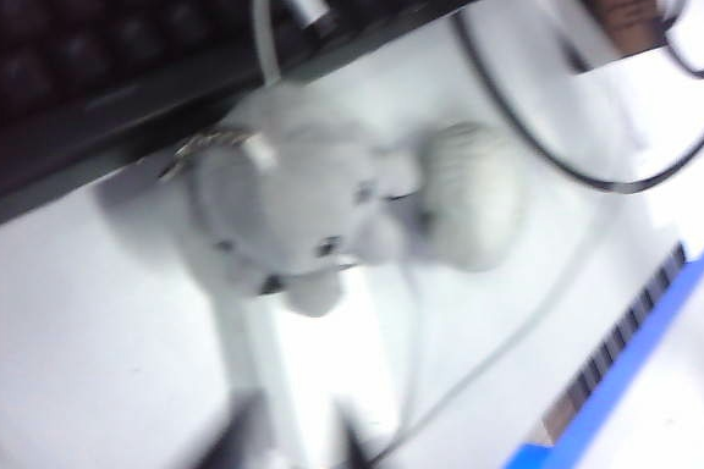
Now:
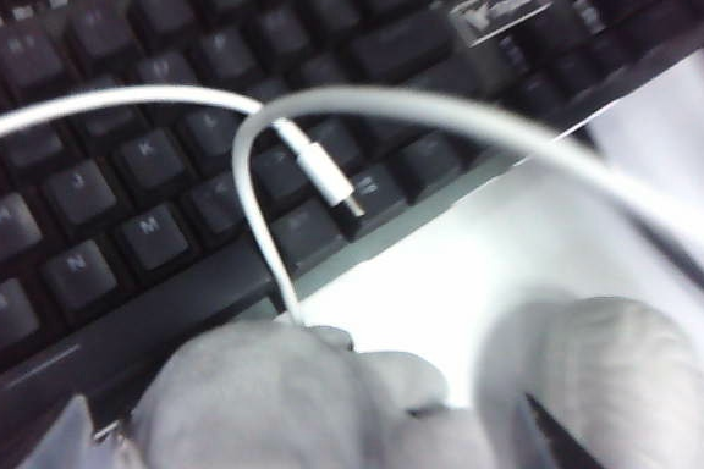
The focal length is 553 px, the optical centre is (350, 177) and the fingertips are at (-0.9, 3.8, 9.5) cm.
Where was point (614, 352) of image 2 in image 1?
[470, 147]
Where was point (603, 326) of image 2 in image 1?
[464, 134]
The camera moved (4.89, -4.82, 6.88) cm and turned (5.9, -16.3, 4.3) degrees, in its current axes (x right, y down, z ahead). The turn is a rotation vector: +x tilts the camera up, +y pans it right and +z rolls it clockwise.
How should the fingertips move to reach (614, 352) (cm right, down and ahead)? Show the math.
In image 1: (470, 147)
Lens distortion: small
With the camera's turn undone = (470, 147) rotated by (-5.9, 16.3, -4.3) degrees = (650, 188)
Disparity in y = 188 - 352 = -164 px
Pixels from centre = 188 - 177 = 11 px
Depth = (focal length * move down - pixels from centre * move ahead) / disparity = (553 * (-4.82) - 11 * 6.88) / (-164) = (-2665.46 - 75.68) / (-164) = -2741.14 / (-164) = 16.7 cm
Right of the camera = (x - centre x) * depth / focal length = (614 - 350) * 16.7 / 553 = 8.0 cm
Down from the camera = (y - centre y) * depth / focal length = (352 - 177) * 16.7 / 553 = 5.3 cm
From the fingertips = (right, down, depth) - fingertips = (8.0, 5.3, 16.7) - (-0.9, 3.8, 9.5) = (8.9, 1.5, 7.2) cm
Between the fingers? no
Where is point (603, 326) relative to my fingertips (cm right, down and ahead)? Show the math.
In image 1: (464, 134)
Lens distortion: small
With the camera's turn undone = (464, 134) rotated by (-5.9, 16.3, -4.3) degrees = (641, 174)
Disparity in y = 174 - 326 = -152 px
Pixels from centre = 174 - 177 = -3 px
Depth = (focal length * move down - pixels from centre * move ahead) / disparity = (553 * (-4.82) - (-3) * 6.88) / (-152) = (-2665.46 - (-20.64)) / (-152) = -2644.82 / (-152) = 17.4 cm
Right of the camera = (x - centre x) * depth / focal length = (603 - 350) * 17.4 / 553 = 8.0 cm
Down from the camera = (y - centre y) * depth / focal length = (326 - 177) * 17.4 / 553 = 4.7 cm
From the fingertips = (right, down, depth) - fingertips = (8.0, 4.7, 17.4) - (-0.9, 3.8, 9.5) = (8.9, 0.9, 7.9) cm
Between the fingers? no
